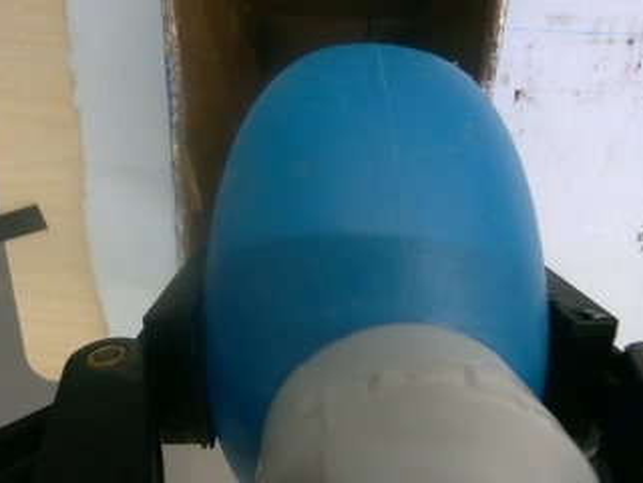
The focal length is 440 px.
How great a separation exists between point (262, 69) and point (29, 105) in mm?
176

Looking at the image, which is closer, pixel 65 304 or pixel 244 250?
pixel 244 250

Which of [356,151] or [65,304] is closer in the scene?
[356,151]

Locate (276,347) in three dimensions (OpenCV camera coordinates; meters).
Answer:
(-0.007, 0.017, 0.068)

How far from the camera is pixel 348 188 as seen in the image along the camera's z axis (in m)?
0.071

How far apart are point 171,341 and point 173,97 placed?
0.093m

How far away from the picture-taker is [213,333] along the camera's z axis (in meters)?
0.076

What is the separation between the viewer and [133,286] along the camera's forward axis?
33.4 cm

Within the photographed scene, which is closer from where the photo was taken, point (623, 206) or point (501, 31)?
point (501, 31)

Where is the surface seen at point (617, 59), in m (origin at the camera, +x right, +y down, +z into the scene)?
(0.196, -0.120, 0.290)

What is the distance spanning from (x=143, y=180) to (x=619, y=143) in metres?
0.337

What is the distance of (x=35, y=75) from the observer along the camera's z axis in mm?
295

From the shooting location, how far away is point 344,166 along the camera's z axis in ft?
0.235

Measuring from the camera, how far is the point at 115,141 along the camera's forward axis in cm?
30.1

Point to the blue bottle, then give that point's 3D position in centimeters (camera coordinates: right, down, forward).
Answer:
(374, 232), at (0.8, -0.1, 6.8)

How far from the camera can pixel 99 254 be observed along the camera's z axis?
328 millimetres

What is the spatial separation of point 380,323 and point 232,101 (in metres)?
0.162

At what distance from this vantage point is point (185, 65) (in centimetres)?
14.1
